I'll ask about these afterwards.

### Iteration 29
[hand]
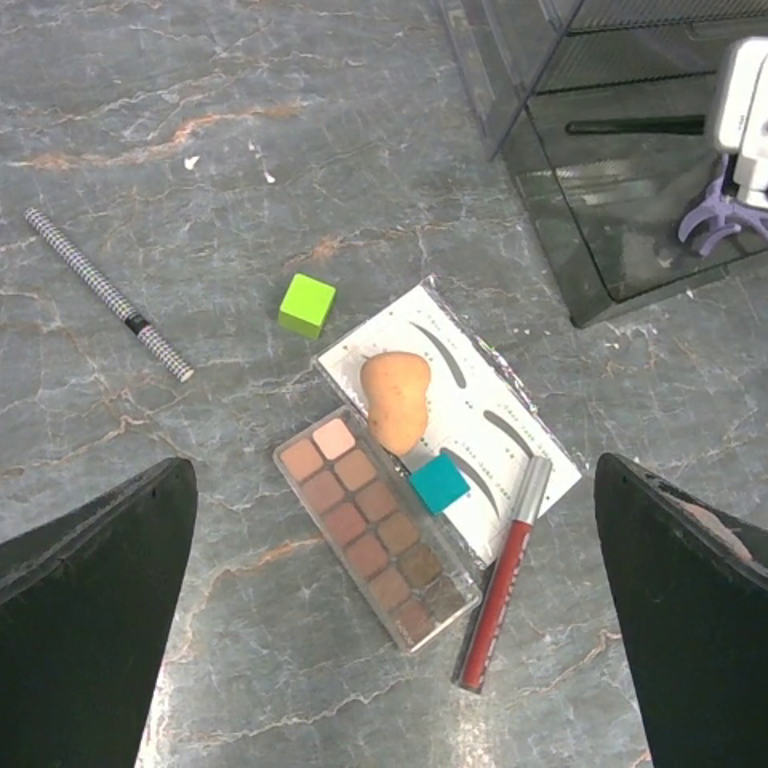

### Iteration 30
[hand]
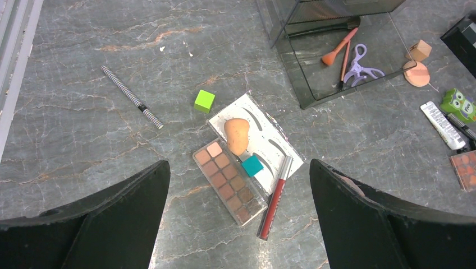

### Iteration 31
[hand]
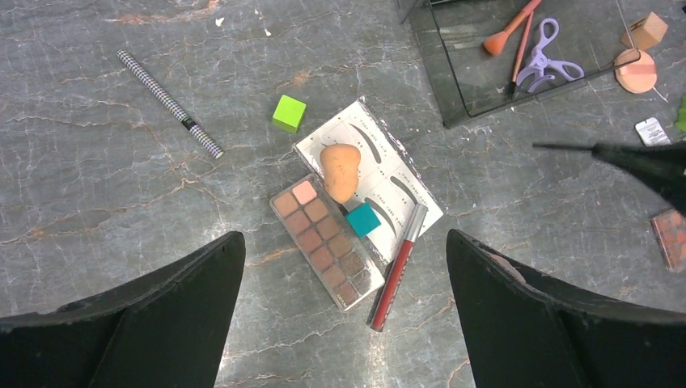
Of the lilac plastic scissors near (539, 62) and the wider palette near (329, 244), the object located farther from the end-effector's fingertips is the lilac plastic scissors.
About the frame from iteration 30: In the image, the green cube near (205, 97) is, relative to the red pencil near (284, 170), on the left.
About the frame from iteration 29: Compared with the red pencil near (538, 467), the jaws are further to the left in the image.
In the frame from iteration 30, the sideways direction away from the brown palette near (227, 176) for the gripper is right.
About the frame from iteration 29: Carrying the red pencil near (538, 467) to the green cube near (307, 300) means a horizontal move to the left in the frame.
